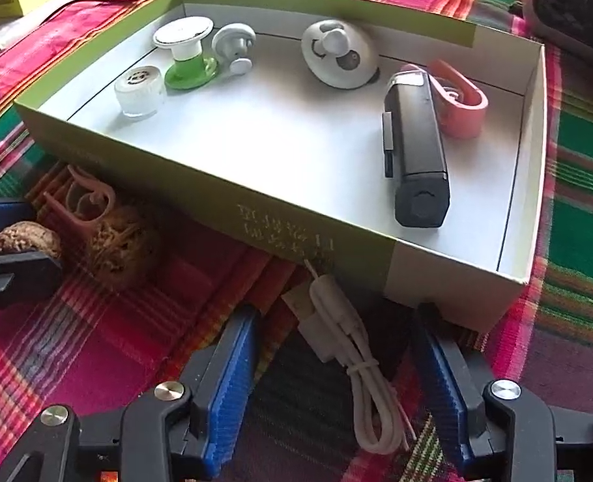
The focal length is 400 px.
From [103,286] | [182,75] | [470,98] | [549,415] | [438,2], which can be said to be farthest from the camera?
[438,2]

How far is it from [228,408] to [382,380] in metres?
0.049

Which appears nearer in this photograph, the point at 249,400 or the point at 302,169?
the point at 249,400

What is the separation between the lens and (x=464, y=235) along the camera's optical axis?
0.140 m

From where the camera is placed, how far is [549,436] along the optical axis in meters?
0.059

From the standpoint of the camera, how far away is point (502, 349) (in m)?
0.117

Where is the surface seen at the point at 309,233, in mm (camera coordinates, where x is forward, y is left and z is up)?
(117, -4, 2)

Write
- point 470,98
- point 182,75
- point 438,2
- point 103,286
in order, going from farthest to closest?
point 438,2 → point 182,75 → point 470,98 → point 103,286

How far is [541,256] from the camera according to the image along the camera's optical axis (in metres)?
0.134

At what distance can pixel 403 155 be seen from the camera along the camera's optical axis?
0.431 ft

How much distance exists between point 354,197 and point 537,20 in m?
0.209

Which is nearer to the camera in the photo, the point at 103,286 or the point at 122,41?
the point at 103,286

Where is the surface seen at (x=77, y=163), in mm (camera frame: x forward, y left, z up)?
(171, 107, 35)

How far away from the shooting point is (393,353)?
12.1 centimetres

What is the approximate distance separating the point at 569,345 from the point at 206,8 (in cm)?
28.3

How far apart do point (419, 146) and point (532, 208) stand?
4.4cm

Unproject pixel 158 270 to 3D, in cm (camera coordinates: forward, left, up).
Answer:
(14.6, 5.2, -1.2)

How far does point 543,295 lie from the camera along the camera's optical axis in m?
0.125

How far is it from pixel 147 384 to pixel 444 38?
0.686 ft

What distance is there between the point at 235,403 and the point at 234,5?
238 millimetres

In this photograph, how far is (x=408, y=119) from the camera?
0.458ft

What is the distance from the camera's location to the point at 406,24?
18.7 cm

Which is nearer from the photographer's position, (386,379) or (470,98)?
(386,379)
